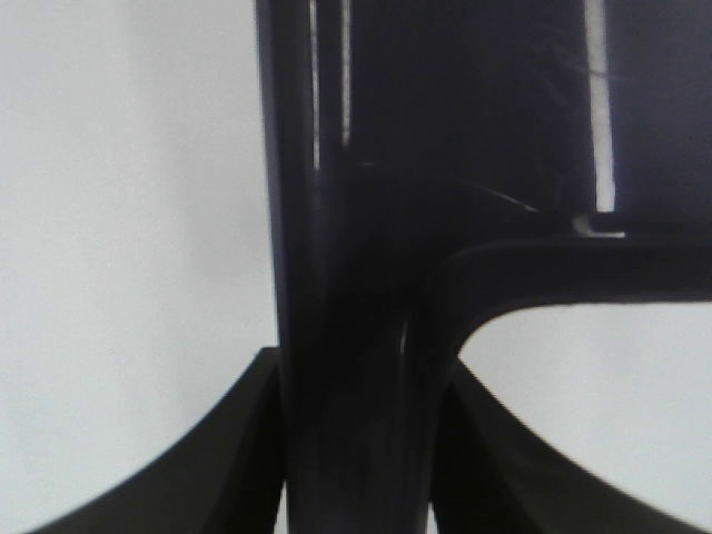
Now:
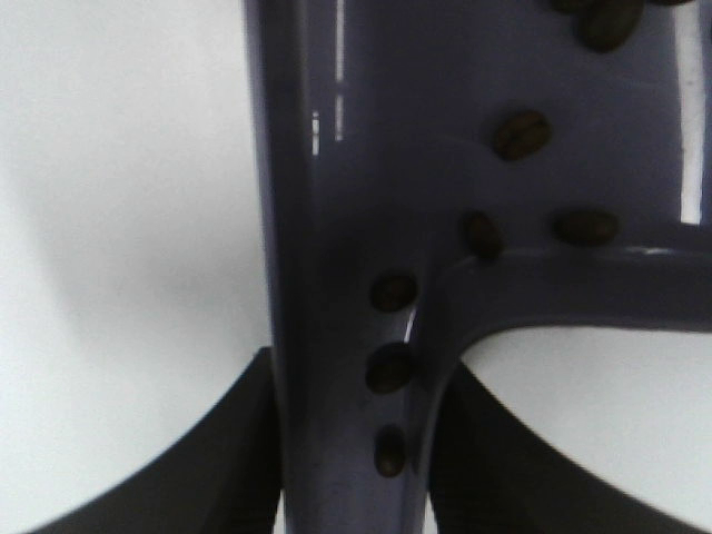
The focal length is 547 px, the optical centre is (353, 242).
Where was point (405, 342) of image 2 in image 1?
[400, 355]
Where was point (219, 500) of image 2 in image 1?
on the gripper
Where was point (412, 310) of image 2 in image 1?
[406, 335]
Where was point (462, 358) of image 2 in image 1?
on the gripper
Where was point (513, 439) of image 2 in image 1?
on the gripper
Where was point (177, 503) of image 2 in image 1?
on the gripper
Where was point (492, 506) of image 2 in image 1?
on the gripper
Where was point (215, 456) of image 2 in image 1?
on the gripper
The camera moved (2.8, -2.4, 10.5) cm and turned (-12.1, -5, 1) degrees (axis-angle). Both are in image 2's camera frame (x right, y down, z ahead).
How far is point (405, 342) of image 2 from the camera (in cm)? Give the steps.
In image 1: (400, 355)
Lens distortion: small
Corrected for the turn = (400, 355) rotated by (12.1, 5, -1) degrees = (448, 237)
Disparity in y = 237 − 342 = -105 px
Pixels from centre = 237 − 242 = -5 px
Depth = (focal length × move down − pixels from centre × move ahead) / disparity = (547 × (-2.4) − (-5) × 10.5) / (-105) = (-1312.8 − (-52.5)) / (-105) = -1260.3 / (-105) = 12.0 cm
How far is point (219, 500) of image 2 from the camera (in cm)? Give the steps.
In image 1: it moves with the camera, so can't triangulate
Depth ≈ 6.6 cm
